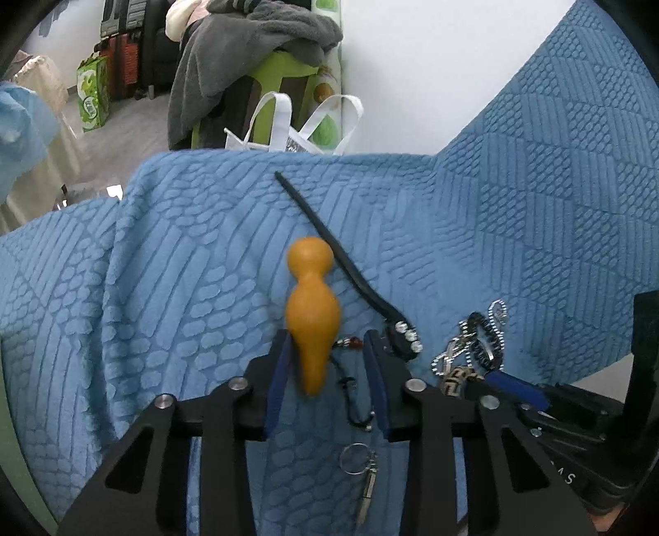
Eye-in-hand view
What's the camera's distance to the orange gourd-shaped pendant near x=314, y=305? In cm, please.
12.1 cm.

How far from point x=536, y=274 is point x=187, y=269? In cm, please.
32.1 cm.

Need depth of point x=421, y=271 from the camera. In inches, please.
7.9 in.

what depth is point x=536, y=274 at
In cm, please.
20.9 cm.

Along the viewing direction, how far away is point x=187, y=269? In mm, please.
131 mm.

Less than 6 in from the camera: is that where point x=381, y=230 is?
No.

